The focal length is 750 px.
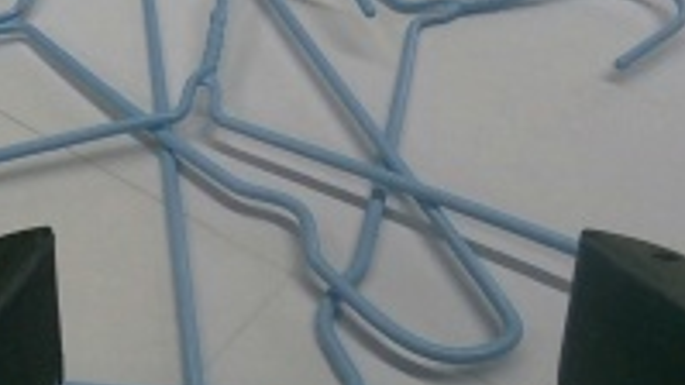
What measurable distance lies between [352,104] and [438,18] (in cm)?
6.4

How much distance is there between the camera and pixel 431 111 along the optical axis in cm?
26.3

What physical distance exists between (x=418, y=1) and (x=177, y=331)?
173 millimetres

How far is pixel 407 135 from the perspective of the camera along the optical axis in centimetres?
25.4

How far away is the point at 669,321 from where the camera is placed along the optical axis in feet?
0.278

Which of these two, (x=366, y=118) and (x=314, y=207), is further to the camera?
(x=366, y=118)

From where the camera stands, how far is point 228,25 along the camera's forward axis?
0.296m

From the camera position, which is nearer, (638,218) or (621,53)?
(638,218)

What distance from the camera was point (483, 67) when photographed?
0.925 ft

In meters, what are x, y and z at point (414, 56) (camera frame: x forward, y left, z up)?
(0.282, -0.025, 0.049)

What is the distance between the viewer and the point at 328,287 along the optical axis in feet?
0.678

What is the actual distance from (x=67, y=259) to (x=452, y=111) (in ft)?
0.448

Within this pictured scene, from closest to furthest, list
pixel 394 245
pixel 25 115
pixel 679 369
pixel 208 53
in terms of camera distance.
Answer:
pixel 679 369 → pixel 394 245 → pixel 25 115 → pixel 208 53

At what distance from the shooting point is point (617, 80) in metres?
0.279

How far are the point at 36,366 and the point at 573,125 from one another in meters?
0.214

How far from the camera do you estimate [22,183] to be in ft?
0.753

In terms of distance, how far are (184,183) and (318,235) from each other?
0.154 ft

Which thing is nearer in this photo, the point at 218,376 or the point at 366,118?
the point at 218,376

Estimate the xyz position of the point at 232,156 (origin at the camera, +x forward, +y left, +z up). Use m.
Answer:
(0.243, 0.037, 0.012)

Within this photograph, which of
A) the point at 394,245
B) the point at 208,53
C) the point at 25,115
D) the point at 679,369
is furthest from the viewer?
the point at 208,53

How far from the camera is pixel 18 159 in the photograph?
23.7 centimetres

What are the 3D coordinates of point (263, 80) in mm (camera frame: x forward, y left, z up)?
(272, 29, 40)

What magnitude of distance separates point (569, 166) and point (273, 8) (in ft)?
0.435
